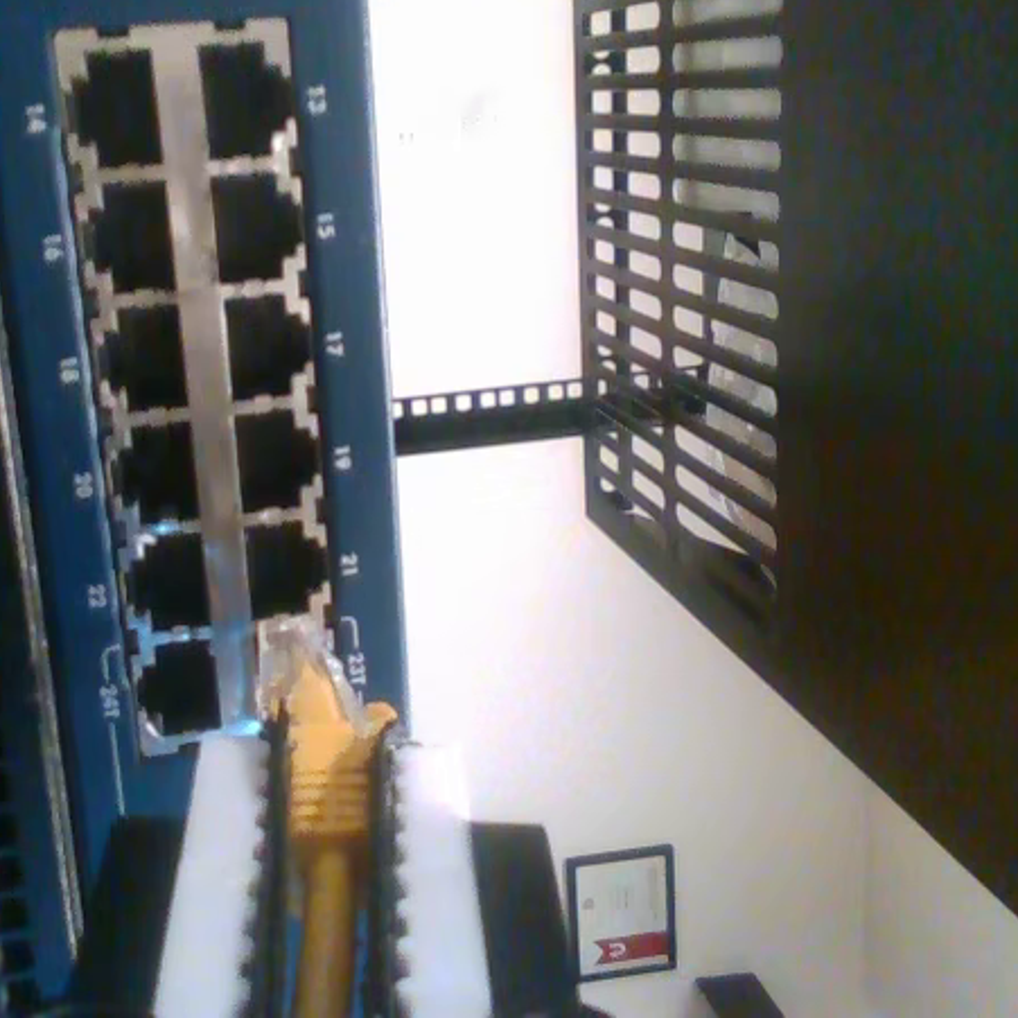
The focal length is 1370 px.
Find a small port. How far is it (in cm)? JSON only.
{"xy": [260, 222], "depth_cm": 15.9}
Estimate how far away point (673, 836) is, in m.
2.95
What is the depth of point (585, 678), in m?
2.85
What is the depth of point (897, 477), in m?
0.34
